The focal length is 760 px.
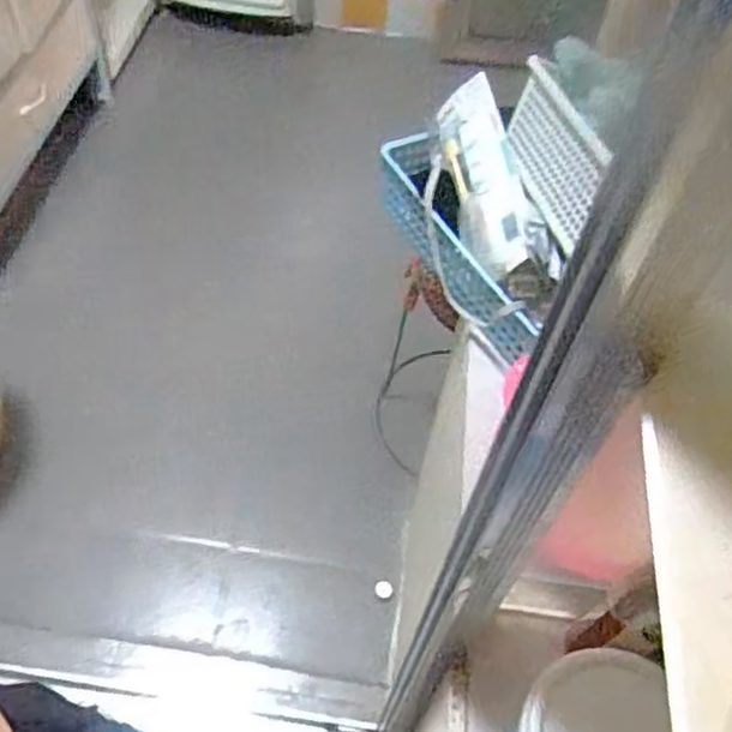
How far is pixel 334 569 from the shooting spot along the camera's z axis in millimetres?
1386

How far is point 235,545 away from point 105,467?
0.309 metres

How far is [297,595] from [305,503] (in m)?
0.181

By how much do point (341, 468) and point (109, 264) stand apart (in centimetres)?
90.7

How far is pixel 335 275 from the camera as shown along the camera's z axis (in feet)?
6.415

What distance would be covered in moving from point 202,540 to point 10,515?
1.134 feet

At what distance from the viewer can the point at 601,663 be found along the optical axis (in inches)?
20.27

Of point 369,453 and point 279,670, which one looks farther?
point 369,453

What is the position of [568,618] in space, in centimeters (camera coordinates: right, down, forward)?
(17.5, 21.8, 65.4)

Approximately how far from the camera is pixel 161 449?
1.515 m

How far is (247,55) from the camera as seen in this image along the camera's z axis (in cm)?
240.2

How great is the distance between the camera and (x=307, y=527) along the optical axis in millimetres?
1433

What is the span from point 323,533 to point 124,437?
17.62 inches

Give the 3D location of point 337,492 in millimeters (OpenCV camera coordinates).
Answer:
(-55, 247, 1474)

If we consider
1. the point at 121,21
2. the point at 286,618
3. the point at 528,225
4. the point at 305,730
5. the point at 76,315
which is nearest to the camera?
the point at 528,225

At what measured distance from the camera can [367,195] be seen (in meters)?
2.165

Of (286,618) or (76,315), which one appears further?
(76,315)

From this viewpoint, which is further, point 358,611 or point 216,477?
point 216,477

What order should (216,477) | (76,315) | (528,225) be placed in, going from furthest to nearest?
(76,315) > (216,477) > (528,225)

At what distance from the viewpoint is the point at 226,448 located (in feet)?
5.037

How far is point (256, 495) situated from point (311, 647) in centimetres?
31.9

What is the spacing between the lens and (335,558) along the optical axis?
1.397m

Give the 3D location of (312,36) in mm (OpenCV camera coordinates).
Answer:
(-167, -1030, 2367)
